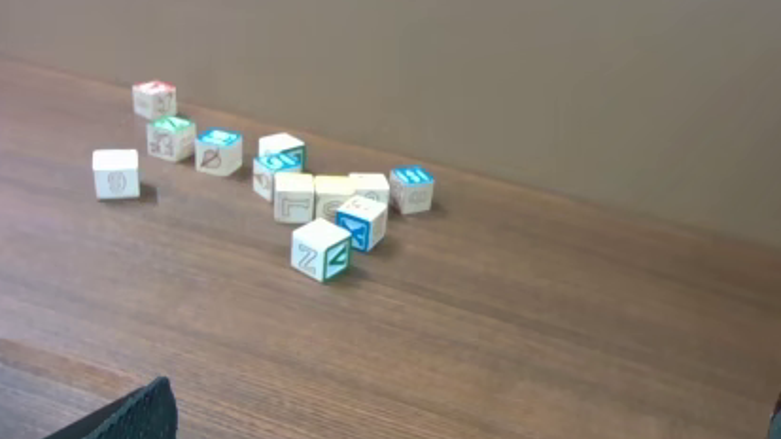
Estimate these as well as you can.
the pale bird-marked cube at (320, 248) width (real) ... 1.6 inches
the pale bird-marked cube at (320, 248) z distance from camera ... 16.5 inches
